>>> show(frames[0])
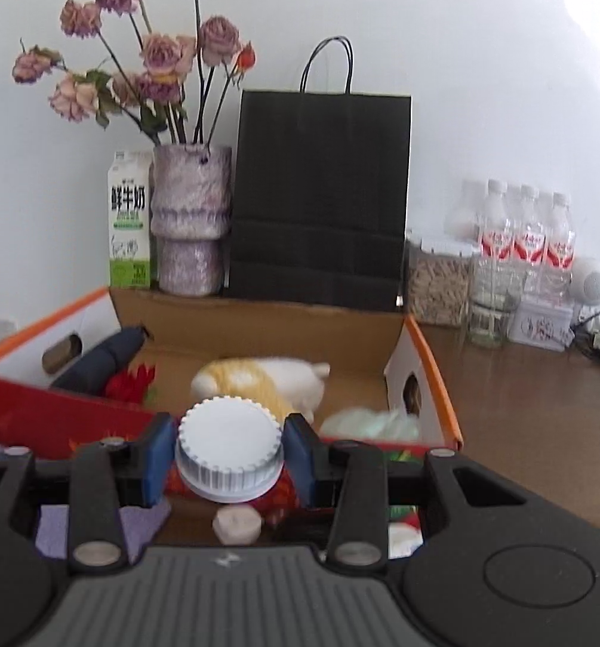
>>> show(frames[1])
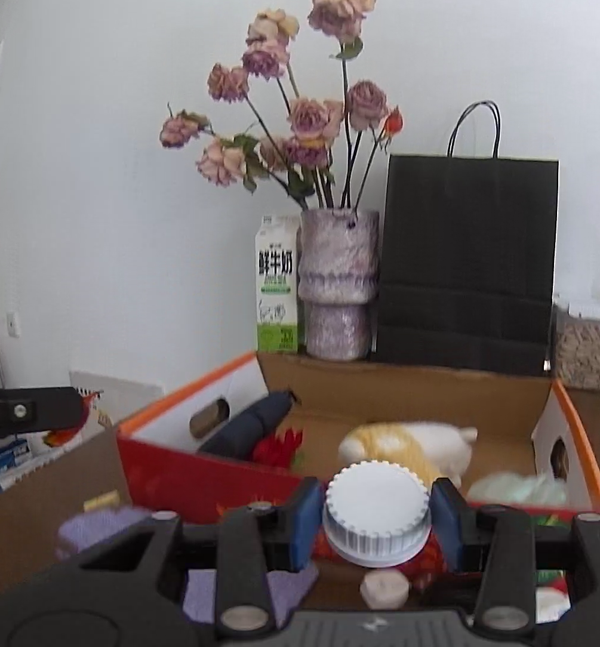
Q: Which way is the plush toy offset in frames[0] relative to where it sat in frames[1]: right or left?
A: left
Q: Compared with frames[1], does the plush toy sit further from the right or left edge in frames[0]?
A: right
